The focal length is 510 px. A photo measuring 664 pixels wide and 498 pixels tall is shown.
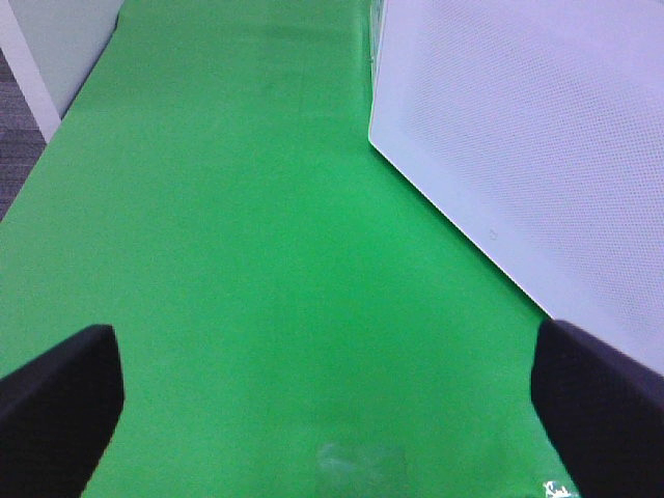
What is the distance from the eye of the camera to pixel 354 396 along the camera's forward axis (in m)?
0.375

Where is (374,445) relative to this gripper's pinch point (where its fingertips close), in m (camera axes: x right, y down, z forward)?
(0.030, 0.118, 0.232)

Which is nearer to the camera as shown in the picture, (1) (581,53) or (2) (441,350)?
(1) (581,53)

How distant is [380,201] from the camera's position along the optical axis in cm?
51.0

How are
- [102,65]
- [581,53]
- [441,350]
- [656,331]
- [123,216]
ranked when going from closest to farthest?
1. [581,53]
2. [656,331]
3. [441,350]
4. [123,216]
5. [102,65]

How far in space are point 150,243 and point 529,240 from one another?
325mm

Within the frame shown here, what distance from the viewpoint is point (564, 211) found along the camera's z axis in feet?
1.181

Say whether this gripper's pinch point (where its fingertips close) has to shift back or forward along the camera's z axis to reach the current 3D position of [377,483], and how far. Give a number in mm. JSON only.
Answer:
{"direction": "forward", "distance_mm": 215}

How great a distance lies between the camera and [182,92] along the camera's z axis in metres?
0.625

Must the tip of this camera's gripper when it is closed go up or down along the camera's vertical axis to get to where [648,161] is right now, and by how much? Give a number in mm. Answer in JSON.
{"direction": "up", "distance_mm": 68}

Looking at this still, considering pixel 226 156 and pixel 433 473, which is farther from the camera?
pixel 226 156

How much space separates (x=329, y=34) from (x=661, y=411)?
0.713 metres

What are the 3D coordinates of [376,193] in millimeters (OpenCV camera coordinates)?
(47, -33, 517)

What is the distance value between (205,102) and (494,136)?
36.1cm

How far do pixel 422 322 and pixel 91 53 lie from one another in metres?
0.545

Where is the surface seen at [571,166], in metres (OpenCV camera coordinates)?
(0.159, -0.040, 0.341)

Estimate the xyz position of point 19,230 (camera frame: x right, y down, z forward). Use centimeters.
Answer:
(-28.4, 0.4, 47.3)

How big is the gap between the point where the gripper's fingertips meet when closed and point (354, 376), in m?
0.278

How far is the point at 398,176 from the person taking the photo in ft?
1.756

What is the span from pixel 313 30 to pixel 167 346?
51.2 centimetres

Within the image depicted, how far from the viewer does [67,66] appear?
61.0 cm

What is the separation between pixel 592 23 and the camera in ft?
0.951

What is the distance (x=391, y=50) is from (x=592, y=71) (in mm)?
196

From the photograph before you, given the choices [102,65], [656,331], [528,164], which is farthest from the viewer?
[102,65]

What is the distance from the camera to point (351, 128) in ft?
1.928

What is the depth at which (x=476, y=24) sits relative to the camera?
14.27 inches

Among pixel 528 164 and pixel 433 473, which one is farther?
pixel 528 164
